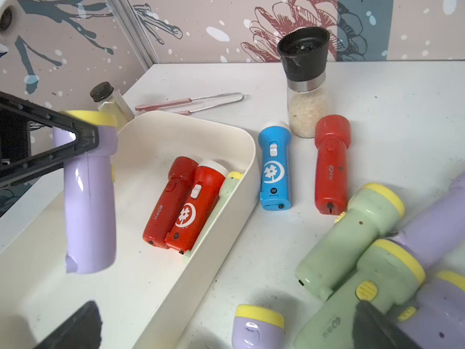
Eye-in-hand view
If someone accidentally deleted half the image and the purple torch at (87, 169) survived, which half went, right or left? Right
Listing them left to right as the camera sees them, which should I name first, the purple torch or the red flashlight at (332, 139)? The purple torch
